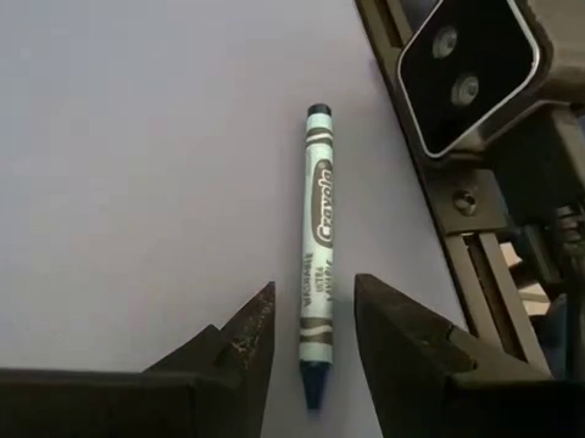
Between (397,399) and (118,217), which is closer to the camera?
(397,399)

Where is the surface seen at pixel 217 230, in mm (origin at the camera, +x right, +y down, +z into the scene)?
(-22, 3, 113)

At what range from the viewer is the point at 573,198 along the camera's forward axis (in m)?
0.098

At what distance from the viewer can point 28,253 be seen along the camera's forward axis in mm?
98

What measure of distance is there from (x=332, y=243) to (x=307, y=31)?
0.307 ft

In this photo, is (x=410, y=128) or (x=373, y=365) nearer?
(x=373, y=365)

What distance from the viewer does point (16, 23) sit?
127 mm

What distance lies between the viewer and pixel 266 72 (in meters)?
0.143

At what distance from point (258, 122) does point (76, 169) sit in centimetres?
5.9

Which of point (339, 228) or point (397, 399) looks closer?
point (397, 399)

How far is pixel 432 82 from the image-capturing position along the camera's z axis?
125 millimetres

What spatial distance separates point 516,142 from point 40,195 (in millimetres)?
130

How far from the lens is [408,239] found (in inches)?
5.04

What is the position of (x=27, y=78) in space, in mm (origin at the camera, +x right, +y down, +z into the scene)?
(-84, -45, 119)

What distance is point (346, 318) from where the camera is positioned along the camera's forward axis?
0.367 ft

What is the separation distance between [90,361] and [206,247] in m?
0.041

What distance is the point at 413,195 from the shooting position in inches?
5.35
